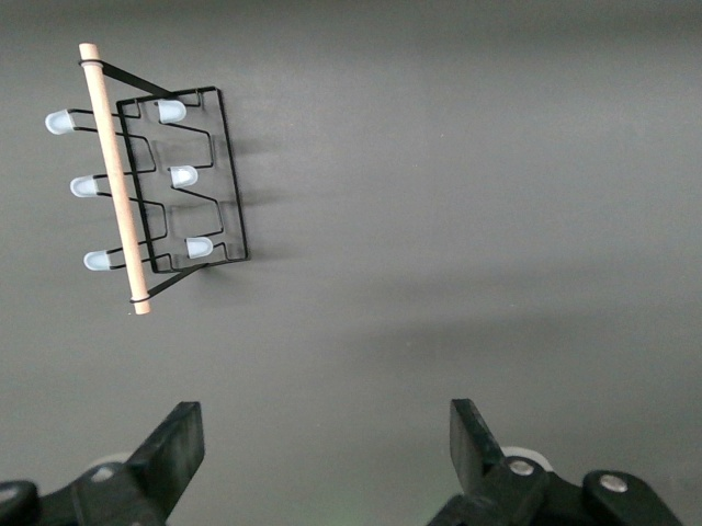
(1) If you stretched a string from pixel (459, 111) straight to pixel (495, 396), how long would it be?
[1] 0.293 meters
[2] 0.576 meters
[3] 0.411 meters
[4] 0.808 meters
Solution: 3
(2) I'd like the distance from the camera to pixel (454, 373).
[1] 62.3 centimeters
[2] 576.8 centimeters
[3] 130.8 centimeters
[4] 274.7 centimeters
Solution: 1
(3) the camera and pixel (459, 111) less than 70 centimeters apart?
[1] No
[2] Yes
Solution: 2
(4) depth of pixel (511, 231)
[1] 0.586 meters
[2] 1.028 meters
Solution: 1
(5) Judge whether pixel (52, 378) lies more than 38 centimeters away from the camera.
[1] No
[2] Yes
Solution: 2
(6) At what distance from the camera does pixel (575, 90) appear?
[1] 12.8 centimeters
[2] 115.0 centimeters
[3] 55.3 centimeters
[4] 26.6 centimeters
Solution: 3
